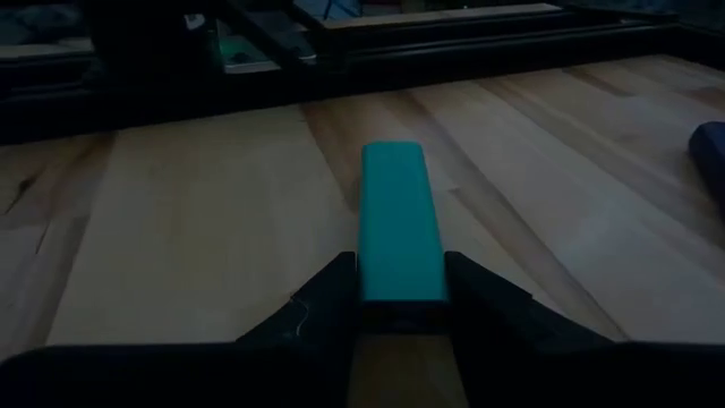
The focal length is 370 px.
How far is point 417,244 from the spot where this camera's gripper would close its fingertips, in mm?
14

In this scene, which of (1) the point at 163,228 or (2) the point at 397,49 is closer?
(1) the point at 163,228

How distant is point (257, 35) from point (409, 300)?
6.72 inches

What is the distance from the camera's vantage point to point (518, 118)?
0.644ft

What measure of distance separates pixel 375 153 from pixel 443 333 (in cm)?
6.7

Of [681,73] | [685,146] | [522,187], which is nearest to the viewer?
[522,187]

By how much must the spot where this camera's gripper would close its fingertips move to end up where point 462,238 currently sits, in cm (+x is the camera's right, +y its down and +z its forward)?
(2.2, -0.8, 1.3)

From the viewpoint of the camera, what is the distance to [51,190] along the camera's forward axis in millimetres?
148

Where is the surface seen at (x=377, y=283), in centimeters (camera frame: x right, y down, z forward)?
(0.3, 1.9, 8.9)

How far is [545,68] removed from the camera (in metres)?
0.260

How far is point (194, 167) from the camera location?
16.1 cm

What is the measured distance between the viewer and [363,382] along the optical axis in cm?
8.7

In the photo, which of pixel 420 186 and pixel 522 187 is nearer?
pixel 420 186

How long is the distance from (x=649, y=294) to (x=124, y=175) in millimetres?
196

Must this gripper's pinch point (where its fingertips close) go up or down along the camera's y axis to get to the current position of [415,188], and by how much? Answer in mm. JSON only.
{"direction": "up", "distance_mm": 24}

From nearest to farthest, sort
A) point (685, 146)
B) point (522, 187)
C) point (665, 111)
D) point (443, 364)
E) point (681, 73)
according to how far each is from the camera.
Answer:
point (443, 364) → point (522, 187) → point (685, 146) → point (665, 111) → point (681, 73)

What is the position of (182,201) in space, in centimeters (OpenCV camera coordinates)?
(-7.1, -0.2, 14.2)

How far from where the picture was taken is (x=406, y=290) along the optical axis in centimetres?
8.7

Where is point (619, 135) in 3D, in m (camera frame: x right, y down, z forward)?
(0.126, -0.035, 0.181)

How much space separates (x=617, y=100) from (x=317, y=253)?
0.206 metres

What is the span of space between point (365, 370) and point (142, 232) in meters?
0.092

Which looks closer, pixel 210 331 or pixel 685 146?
pixel 210 331

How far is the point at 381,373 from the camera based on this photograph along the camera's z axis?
8.8cm

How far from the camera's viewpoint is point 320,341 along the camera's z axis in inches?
2.39

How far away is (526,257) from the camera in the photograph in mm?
115

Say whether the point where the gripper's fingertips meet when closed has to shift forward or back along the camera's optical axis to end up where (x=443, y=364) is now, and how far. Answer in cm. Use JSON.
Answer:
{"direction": "back", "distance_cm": 1.9}

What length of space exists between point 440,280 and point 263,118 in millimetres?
148
